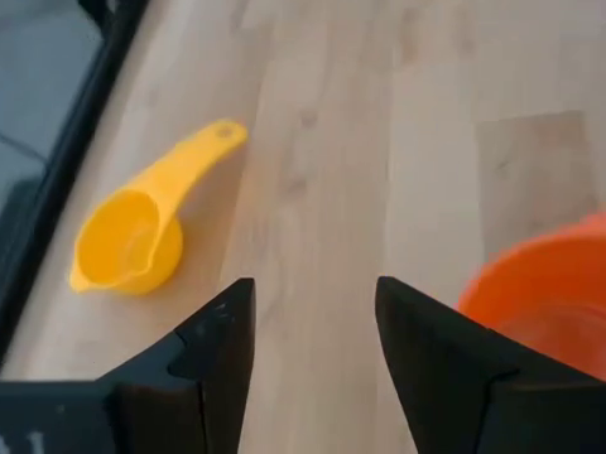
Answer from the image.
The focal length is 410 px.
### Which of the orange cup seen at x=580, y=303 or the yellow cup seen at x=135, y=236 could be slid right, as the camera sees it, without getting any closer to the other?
the orange cup

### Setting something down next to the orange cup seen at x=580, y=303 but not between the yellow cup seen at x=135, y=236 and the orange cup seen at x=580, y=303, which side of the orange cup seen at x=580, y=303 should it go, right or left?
right

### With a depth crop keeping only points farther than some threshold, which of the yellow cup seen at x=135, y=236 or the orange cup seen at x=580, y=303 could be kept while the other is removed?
the yellow cup

